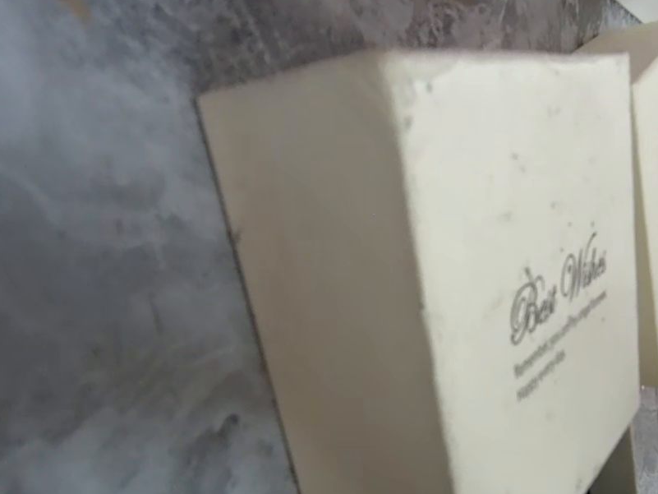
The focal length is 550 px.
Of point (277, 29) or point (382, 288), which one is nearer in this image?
point (382, 288)

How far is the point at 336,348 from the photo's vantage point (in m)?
0.078

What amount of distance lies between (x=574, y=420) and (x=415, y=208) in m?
0.056

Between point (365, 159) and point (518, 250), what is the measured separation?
0.027 meters

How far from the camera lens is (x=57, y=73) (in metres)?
0.076

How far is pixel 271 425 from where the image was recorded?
0.093 m

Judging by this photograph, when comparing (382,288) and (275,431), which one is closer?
(382,288)

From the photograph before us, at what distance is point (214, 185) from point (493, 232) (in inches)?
1.60

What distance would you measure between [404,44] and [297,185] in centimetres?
5.3

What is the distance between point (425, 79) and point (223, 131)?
3.2 centimetres

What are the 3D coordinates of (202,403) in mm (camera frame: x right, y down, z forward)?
(-17, 22, 86)

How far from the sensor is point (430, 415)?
6.8 centimetres

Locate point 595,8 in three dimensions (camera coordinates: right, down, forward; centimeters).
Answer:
(8.8, -7.4, 17.8)

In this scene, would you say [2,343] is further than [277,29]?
No

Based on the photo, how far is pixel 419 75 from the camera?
6.4 centimetres

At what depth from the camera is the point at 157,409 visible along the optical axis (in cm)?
8.2

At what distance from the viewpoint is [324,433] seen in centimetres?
8.5

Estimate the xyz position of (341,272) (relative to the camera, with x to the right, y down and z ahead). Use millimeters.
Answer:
(2, 3, 74)

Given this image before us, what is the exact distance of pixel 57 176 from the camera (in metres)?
0.076

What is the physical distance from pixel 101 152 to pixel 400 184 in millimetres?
38

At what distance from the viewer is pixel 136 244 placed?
8.1cm
